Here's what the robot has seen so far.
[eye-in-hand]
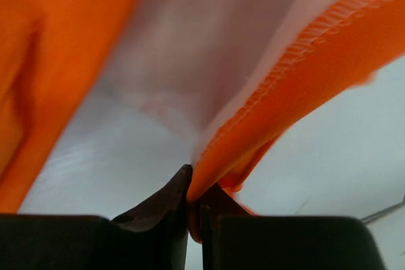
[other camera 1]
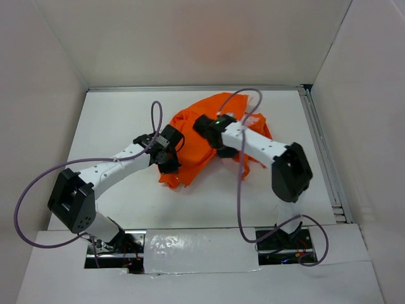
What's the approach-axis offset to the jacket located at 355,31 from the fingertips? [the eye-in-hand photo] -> 2.7 cm
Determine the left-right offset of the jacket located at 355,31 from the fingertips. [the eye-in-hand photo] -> 7.0 cm right
